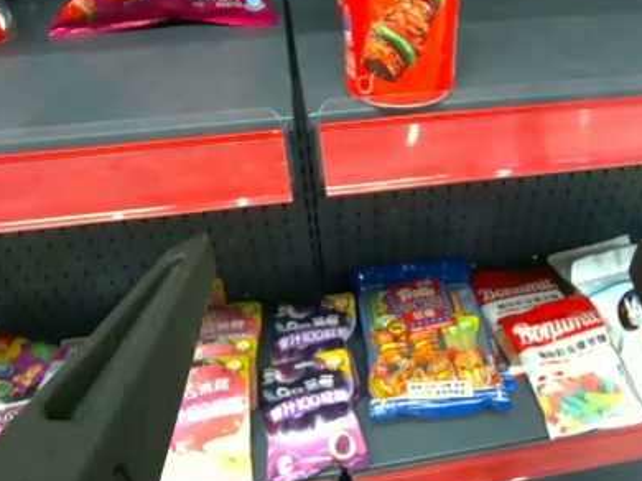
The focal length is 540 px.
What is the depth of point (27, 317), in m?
0.728
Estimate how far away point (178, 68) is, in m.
0.348
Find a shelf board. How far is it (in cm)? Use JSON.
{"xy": [111, 126], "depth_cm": 27.9}
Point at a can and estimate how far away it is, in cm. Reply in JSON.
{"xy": [399, 7], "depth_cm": 26.5}
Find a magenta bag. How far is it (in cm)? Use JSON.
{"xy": [117, 2], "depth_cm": 39.2}
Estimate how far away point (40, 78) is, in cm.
34.4
